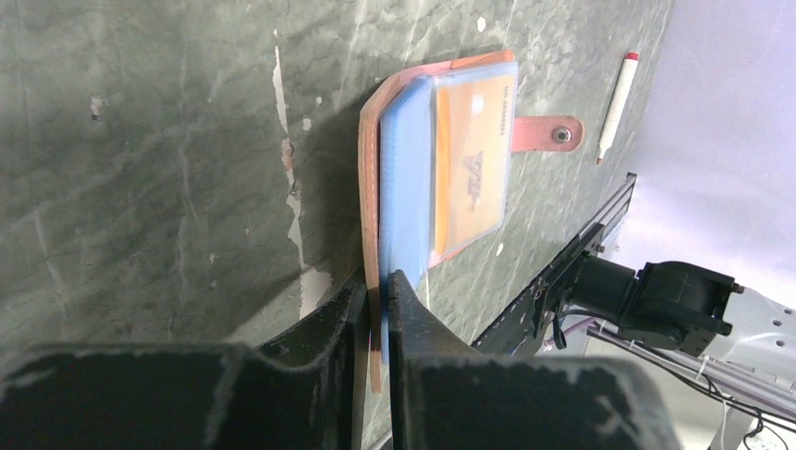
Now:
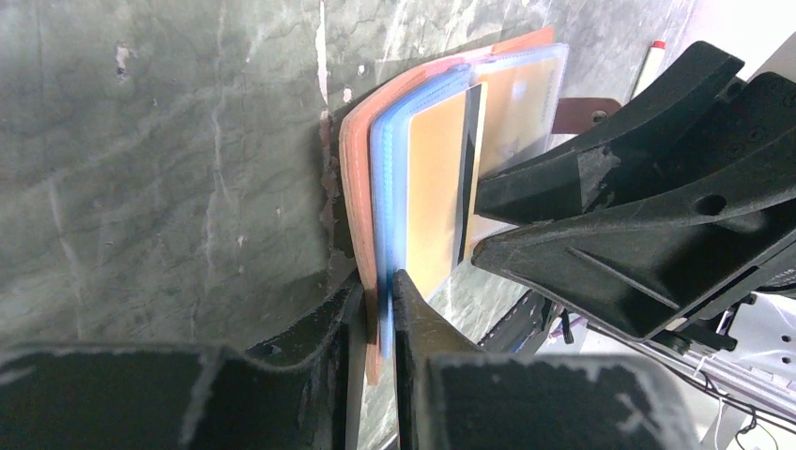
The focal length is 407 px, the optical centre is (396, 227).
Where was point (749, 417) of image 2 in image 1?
[755, 420]
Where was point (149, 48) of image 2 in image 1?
[120, 96]
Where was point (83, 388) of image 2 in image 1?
on the gripper
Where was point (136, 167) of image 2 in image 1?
[112, 197]
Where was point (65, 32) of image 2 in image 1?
[46, 89]
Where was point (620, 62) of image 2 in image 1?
[593, 75]
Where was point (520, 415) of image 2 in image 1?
on the gripper
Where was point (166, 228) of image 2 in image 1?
[141, 249]
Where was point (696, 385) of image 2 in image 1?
[699, 389]
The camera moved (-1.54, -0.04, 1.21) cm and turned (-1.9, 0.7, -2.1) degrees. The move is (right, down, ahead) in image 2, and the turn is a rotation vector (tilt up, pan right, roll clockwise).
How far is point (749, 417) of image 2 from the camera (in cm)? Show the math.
In image 1: (755, 420)
Lens distortion: small
Corrected for the turn = (755, 420) rotated by (1.9, -0.7, 2.1) degrees = (734, 414)
Shift in x = 734 - 749 = -15 px
Pixels from centre = 734 - 396 = 338 px
Depth = (focal length · move right - pixels from centre · move ahead) / shift = (407 · (-1.54) - 338 · 1.21) / (-15) = (-626.78 - 408.98) / (-15) = -1035.76 / (-15) = 69.1 cm
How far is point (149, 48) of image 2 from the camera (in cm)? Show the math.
In image 1: (120, 96)
Lens distortion: small
Corrected for the turn = (120, 96) rotated by (1.9, -0.7, 2.1) degrees = (115, 69)
Shift in x = 115 - 149 = -34 px
Pixels from centre = 115 - 396 = -281 px
Depth = (focal length · move right - pixels from centre · move ahead) / shift = (407 · (-1.54) - (-281) · 1.21) / (-34) = (-626.78 - (-340.01)) / (-34) = -286.77 / (-34) = 8.4 cm
